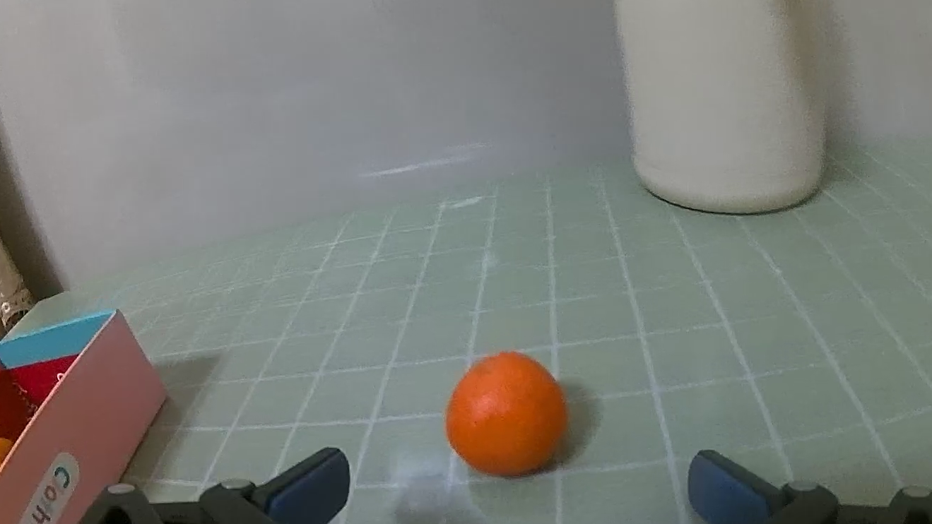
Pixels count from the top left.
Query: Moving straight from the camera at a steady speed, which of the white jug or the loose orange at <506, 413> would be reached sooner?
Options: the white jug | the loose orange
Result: the loose orange
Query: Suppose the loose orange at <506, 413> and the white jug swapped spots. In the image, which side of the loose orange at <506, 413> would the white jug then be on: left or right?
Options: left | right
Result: left
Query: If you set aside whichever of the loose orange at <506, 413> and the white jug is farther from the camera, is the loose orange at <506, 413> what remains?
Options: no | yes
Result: yes
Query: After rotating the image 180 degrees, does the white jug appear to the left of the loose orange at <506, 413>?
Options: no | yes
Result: yes
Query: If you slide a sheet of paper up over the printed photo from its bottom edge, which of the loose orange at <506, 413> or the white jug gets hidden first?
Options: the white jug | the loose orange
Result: the loose orange
